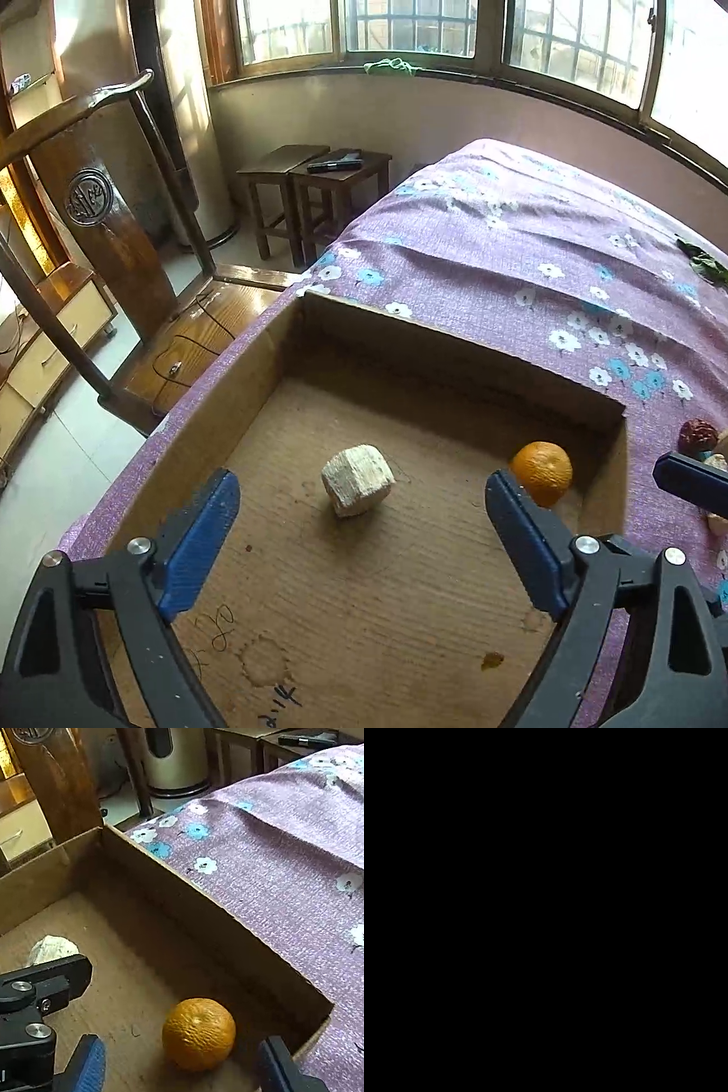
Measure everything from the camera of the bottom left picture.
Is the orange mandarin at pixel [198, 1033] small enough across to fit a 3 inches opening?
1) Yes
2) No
1)
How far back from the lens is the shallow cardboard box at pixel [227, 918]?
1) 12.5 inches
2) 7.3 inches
2)
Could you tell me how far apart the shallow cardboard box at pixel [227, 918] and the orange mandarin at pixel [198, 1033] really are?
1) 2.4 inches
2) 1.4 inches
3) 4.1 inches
1)
